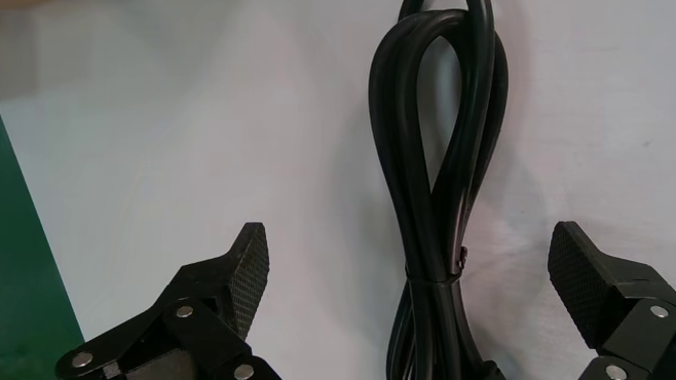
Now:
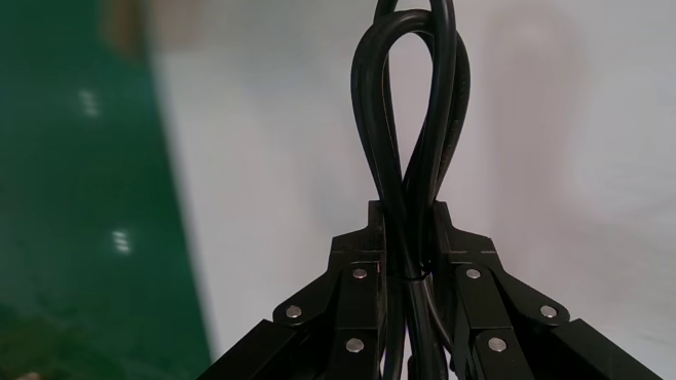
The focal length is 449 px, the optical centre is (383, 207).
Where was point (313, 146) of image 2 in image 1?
[153, 169]
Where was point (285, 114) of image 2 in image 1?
[118, 135]
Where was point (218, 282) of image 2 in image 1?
[92, 323]
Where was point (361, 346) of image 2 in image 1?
on the gripper
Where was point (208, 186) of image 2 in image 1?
[59, 219]
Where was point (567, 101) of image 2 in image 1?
hidden
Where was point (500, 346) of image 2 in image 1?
on the gripper
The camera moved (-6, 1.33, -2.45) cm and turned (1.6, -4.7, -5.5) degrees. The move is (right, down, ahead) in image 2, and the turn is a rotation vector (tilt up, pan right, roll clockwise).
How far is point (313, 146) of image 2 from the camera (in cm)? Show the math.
Match in image 1: (153, 169)
Lens distortion: small
Corrected for the turn = (153, 169) rotated by (-1.6, 4.7, 5.5) degrees = (202, 163)
Parallax in x = 202 - 313 = -111 px
Pixels from centre = 202 - 383 = -181 px
Depth = (focal length · move right - pixels from centre · move ahead) / parallax = (449 · (-6) - (-181) · (-2.45)) / (-111) = (-2694 - 443.45) / (-111) = -3137.45 / (-111) = 28.3 cm
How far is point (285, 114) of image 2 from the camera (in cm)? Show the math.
Match in image 1: (118, 135)
Lens distortion: small
Corrected for the turn = (118, 135) rotated by (-1.6, 4.7, 5.5) degrees = (174, 128)
Parallax in x = 174 - 285 = -111 px
Pixels from centre = 174 - 383 = -209 px
Depth = (focal length · move right - pixels from centre · move ahead) / parallax = (449 · (-6) - (-209) · (-2.45)) / (-111) = (-2694 - 512.05) / (-111) = -3206.05 / (-111) = 28.9 cm
